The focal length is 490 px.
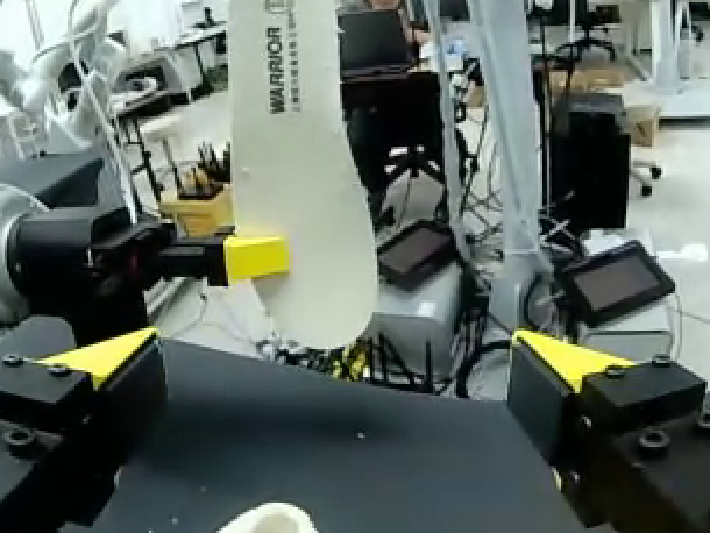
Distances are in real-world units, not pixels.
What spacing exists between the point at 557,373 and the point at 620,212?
58.34 inches

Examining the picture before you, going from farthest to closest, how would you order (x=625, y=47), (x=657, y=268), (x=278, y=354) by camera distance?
(x=625, y=47), (x=278, y=354), (x=657, y=268)

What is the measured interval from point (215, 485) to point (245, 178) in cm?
25.2

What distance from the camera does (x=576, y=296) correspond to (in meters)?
1.063

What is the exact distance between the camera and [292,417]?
0.420 metres

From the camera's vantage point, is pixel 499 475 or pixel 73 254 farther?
pixel 499 475

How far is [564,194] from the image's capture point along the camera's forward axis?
54.71 inches

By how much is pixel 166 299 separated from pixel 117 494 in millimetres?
1690

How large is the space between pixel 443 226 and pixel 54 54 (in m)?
1.240

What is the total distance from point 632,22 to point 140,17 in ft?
18.255

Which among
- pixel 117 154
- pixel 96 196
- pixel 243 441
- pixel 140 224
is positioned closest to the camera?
pixel 140 224

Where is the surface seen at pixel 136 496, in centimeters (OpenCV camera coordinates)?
(-17.8, 20.5, 35.6)

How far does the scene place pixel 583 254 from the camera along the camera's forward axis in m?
1.225

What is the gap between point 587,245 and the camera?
1243mm

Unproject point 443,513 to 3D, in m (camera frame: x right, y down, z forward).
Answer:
(0.062, 0.180, 0.318)

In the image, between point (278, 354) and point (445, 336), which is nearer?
point (445, 336)

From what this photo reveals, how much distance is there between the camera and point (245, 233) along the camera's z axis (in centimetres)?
30.1

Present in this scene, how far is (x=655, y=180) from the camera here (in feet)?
6.715

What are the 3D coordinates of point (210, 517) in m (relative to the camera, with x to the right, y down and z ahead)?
(-0.107, 0.201, 0.337)

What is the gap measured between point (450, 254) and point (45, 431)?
1320mm

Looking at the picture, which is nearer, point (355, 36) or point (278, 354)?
point (355, 36)

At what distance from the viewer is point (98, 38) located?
1.363 m

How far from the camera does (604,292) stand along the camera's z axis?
41.16 inches
